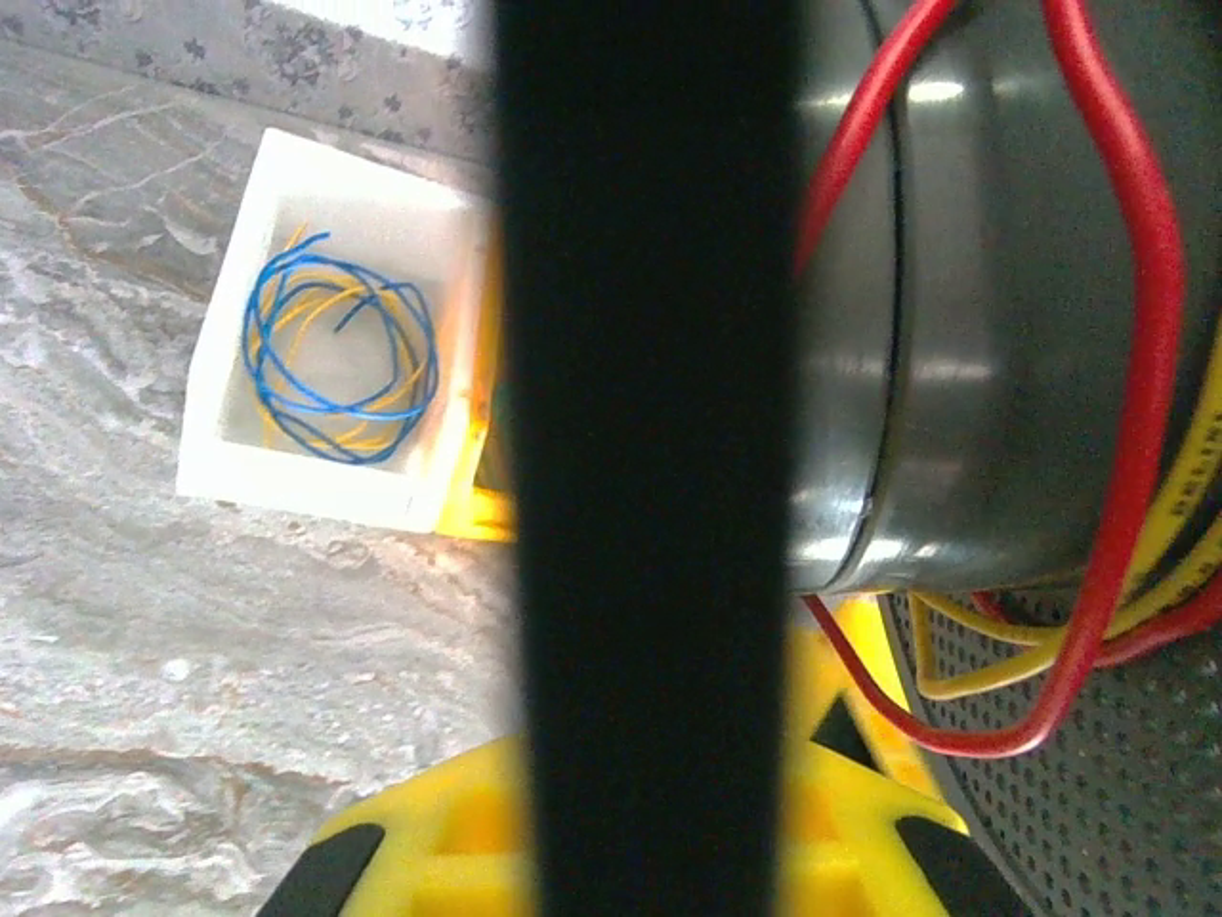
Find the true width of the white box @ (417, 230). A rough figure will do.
Best guess: 12cm.
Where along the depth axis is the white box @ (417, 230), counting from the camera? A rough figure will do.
Roughly 42cm from the viewpoint.
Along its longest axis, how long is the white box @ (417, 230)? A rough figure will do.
Around 19cm, longest side.
